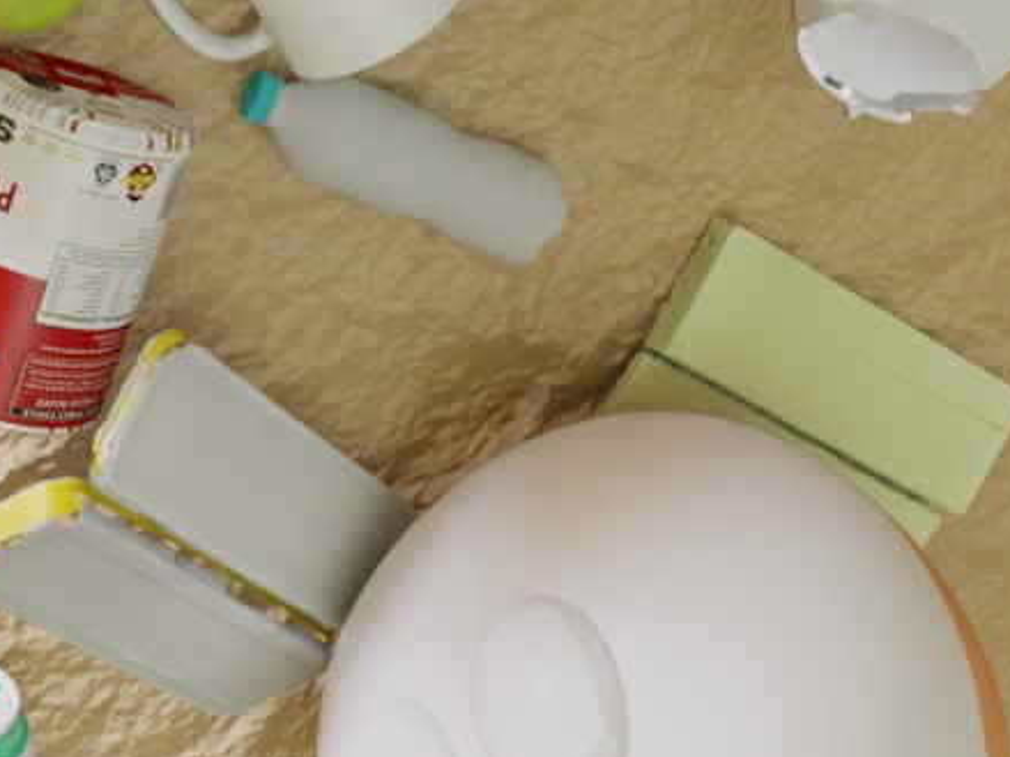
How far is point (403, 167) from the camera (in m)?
0.804
